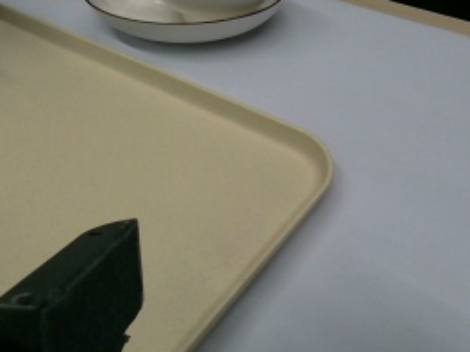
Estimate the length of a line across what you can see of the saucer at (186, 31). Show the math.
Real size ~ 13.3 cm
Edge pixels: (104, 17), (268, 17)
Apparent size = 268 - 104 = 164 px
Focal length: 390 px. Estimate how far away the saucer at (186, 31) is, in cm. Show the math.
Depth = focal length * real size / apparent size = 390 * 13.3 / 164 = 31.6 cm
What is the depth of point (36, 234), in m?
0.192
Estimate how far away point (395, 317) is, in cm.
17.2
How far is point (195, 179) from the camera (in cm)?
22.0
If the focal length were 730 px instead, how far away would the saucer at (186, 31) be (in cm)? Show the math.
Depth = focal length * real size / apparent size = 730 * 13.3 / 164 = 59.2 cm
